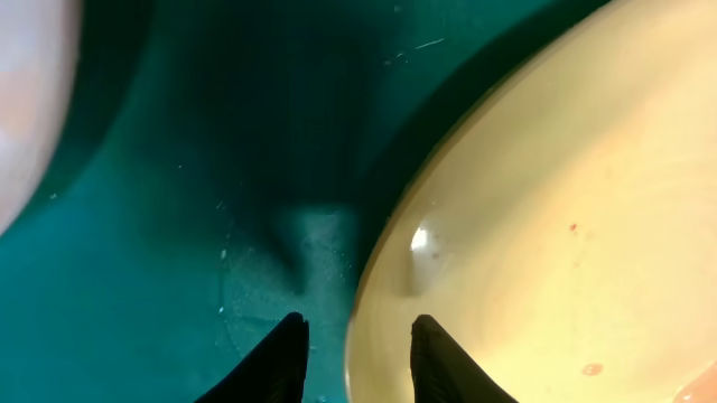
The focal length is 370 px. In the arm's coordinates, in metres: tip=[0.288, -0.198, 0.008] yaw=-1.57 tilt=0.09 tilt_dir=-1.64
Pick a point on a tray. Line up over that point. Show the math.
Tray: at (168, 224)
Spot straight below the gripper: (354, 301)
Gap right in the picture: about -0.047 m
Gap up in the picture: about 0.027 m
Picture right, in the arm's axes = (cos(yaw), sin(yaw)) = (cos(-1.57), sin(-1.57)) = (0.001, -1.000)
Picture up, in the arm's axes = (-sin(yaw), cos(yaw)) = (1.000, 0.001)
Move = gap right * picture right + gap up * picture up = -0.047 * (0.001, -1.000) + 0.027 * (1.000, 0.001) = (0.027, 0.047) m
Goal = tip + move = (0.288, -0.198) + (0.027, 0.047) = (0.315, -0.151) m
Length of the move = sqrt(0.027^2 + 0.047^2) = 0.054 m
Lined up to begin with (within 0.02 m)? 0.054 >= 0.02, so no
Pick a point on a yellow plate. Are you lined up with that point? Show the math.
Yellow plate: at (539, 224)
Spot straight below the gripper: (354, 301)
Gap right in the picture: about 0.052 m
Gap up in the picture: about 0.023 m
Picture right, in the arm's axes = (cos(yaw), sin(yaw)) = (cos(-1.57), sin(-1.57)) = (0.001, -1.000)
Picture up, in the arm's axes = (-sin(yaw), cos(yaw)) = (1.000, 0.001)
Move = gap right * picture right + gap up * picture up = 0.052 * (0.001, -1.000) + 0.023 * (1.000, 0.001) = (0.023, -0.052) m
Goal = tip + move = (0.288, -0.198) + (0.023, -0.052) = (0.311, -0.250) m
Length of the move = sqrt(0.023^2 + (-0.052)^2) = 0.057 m
Lined up (within 0.02 m)? 0.057 >= 0.02, so no
